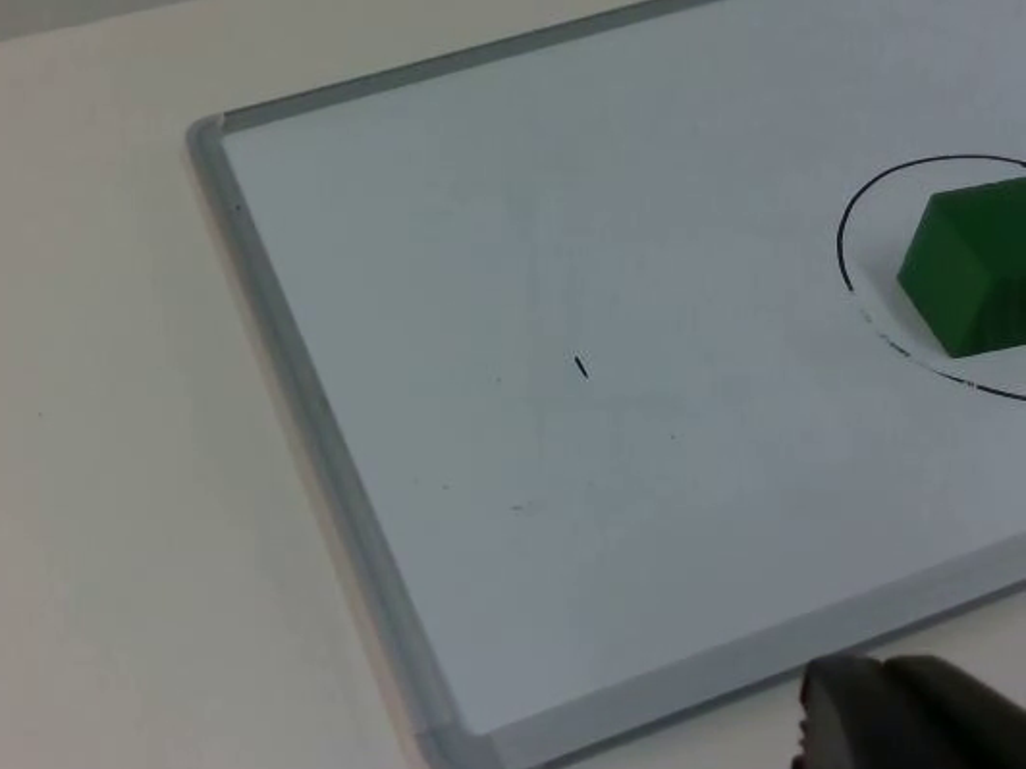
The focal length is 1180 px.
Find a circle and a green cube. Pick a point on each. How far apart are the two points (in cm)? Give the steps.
Circle: pixel (882, 214), depth ≈ 56.3 cm
Green cube: pixel (963, 270), depth ≈ 48.3 cm
Difference in the image plane ≈ 3.6 cm
Depth difference = 56.3 - 48.3 = 8.0 cm
Straight-line distance = √(difference in the image plane² + depth difference²) = √(3.6² + 8.0²) = 8.8 cm
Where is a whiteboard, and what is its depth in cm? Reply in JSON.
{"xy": [654, 453], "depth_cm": 48.0}
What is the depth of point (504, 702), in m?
0.414
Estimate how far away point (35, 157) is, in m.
0.629
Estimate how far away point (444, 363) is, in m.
0.518
